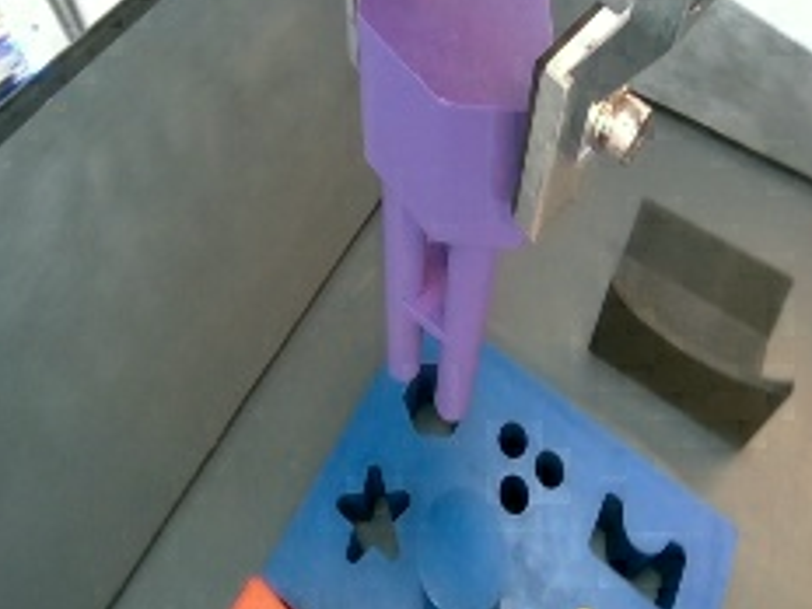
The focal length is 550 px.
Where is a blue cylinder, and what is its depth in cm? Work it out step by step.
Position in the image: (463, 554)
Opposite edges: (421, 577), (502, 577)
Size in pixels = 502 − 421 = 81 px
Physical size ≈ 3.4 cm
Depth = focal length × physical size / size in pixels = 550 × 3.4 / 81 = 23.1 cm
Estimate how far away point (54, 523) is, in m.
0.343
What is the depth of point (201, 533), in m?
0.384
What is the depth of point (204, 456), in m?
0.402
